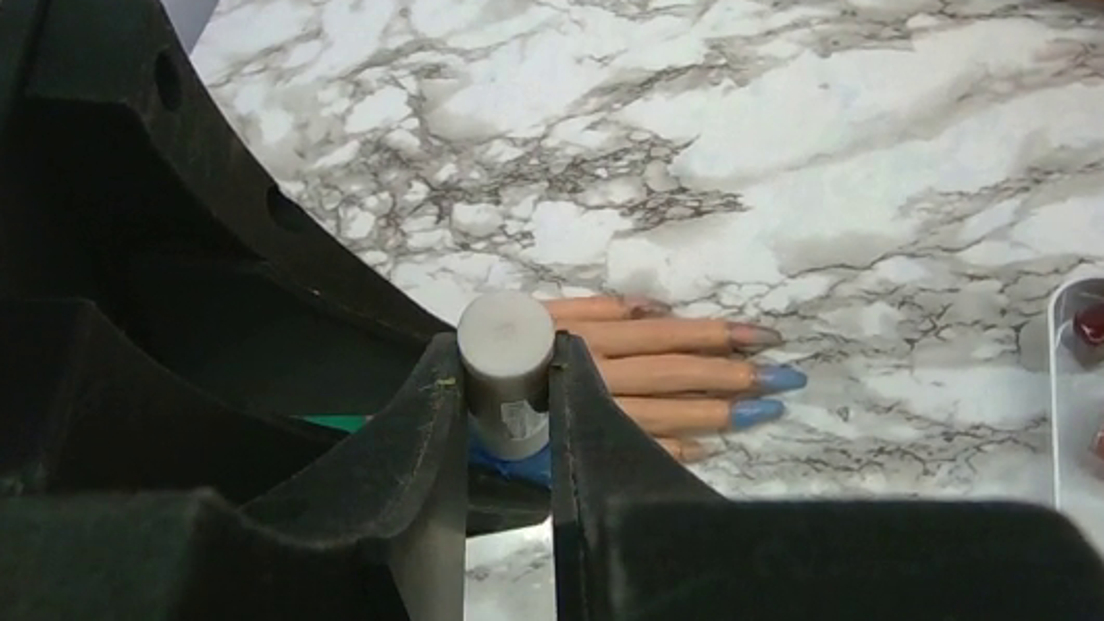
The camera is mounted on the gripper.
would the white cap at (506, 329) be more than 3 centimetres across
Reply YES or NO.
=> NO
